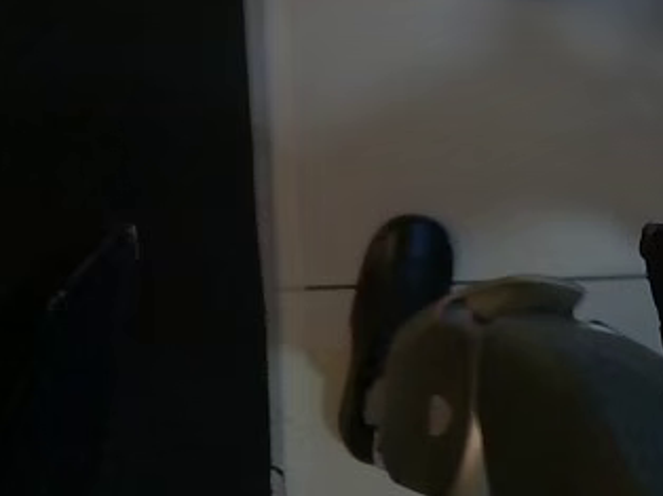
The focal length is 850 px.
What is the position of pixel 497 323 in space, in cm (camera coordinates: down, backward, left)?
(2.7, -31.2, -6.1)

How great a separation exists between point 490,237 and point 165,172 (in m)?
0.244

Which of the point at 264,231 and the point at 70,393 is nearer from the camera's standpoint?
the point at 70,393

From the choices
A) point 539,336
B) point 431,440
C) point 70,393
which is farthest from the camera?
point 431,440

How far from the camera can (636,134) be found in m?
0.614

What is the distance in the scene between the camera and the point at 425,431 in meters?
0.351

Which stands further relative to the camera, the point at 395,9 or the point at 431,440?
the point at 395,9

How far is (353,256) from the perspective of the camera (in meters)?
0.629

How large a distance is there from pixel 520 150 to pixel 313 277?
17.9cm

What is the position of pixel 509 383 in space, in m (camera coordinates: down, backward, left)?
(0.042, -0.270, -0.057)

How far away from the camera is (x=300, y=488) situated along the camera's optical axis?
2.191 ft

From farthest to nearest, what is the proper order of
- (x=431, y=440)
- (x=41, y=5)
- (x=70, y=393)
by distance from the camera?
(x=41, y=5) → (x=431, y=440) → (x=70, y=393)

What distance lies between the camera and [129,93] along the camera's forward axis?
0.591m

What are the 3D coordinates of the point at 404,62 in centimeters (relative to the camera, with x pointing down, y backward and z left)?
(-13.4, -59.8, -5.3)

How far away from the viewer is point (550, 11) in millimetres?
592

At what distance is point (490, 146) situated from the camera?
2.015 ft

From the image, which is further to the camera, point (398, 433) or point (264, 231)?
point (264, 231)

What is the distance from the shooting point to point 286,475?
665 millimetres

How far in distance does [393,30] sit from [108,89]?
207mm

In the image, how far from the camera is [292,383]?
650 millimetres

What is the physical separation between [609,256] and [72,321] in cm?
59.6

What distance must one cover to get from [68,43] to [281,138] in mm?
164

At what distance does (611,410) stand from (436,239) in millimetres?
396
